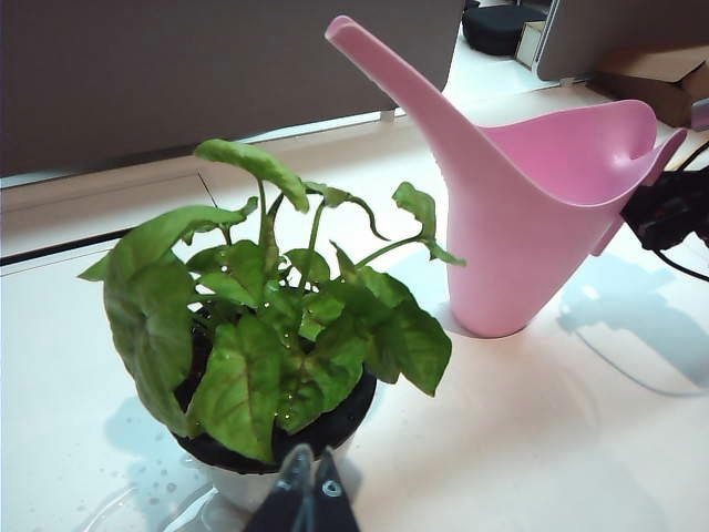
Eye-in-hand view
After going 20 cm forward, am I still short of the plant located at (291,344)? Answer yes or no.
No
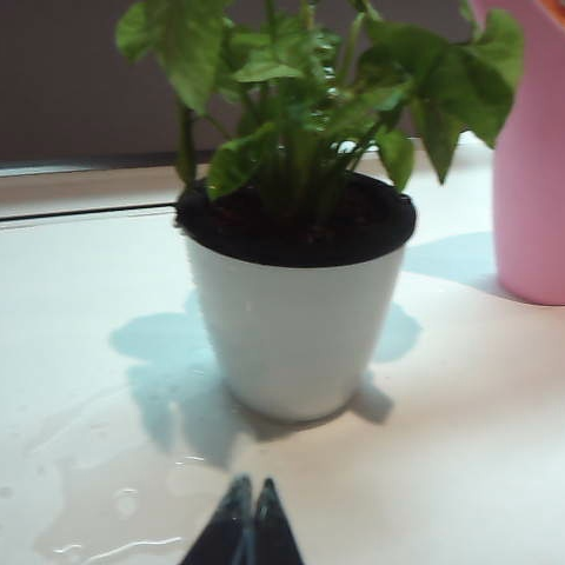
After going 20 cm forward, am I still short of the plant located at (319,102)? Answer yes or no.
No
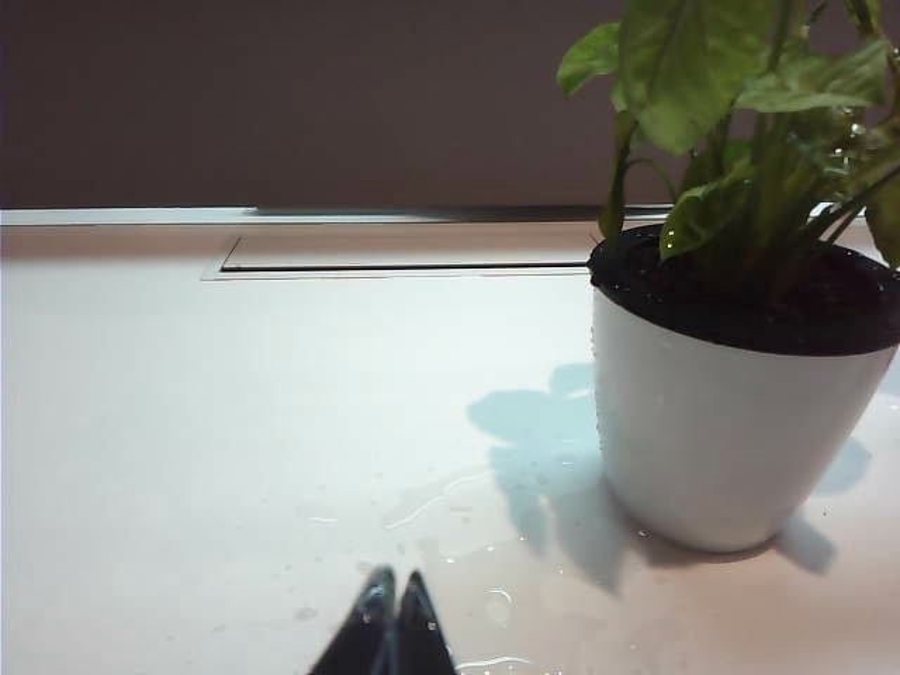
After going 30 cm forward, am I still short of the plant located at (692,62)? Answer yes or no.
No
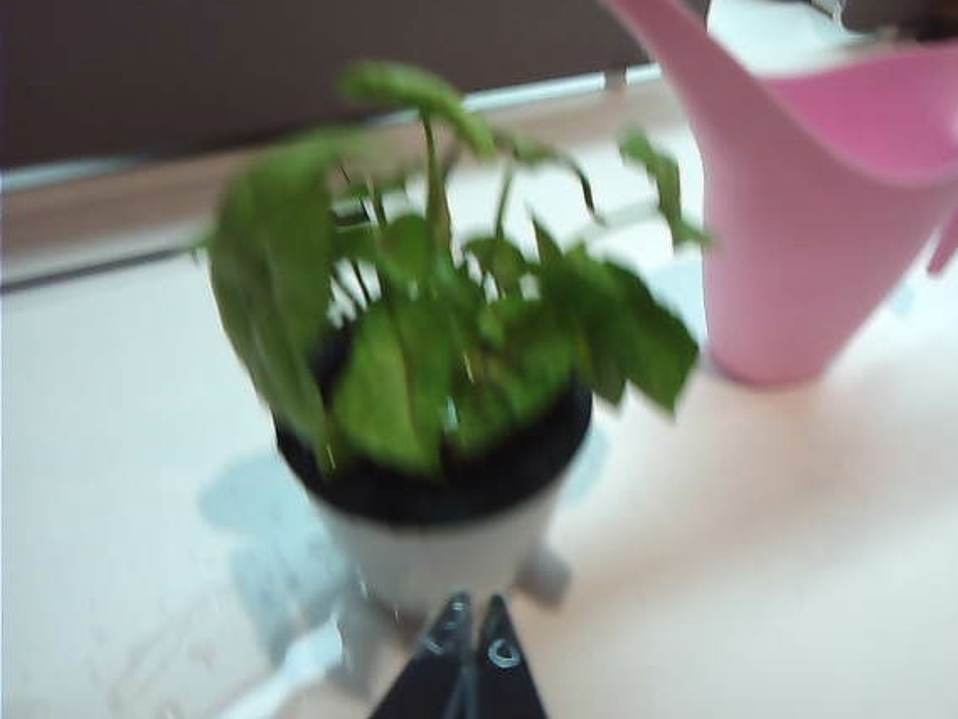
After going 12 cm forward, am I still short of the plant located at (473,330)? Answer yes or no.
Yes
